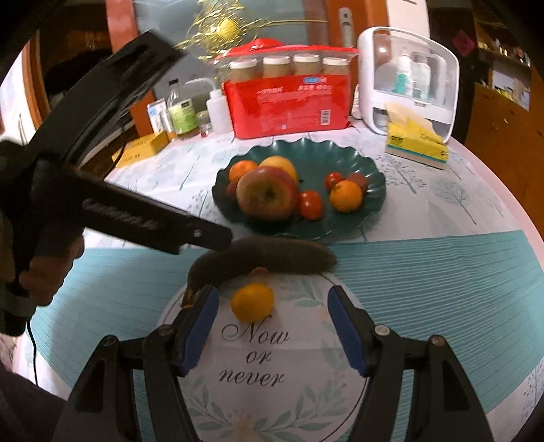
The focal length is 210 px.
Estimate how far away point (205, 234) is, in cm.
12.7
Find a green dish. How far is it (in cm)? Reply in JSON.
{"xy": [314, 160], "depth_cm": 33.1}
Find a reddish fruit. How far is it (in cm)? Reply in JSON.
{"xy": [310, 204], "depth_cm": 22.4}
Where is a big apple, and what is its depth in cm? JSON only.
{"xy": [267, 194], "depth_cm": 20.4}
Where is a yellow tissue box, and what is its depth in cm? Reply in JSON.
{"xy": [146, 146], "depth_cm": 47.6}
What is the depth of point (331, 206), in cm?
25.0
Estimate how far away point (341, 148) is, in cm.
32.2
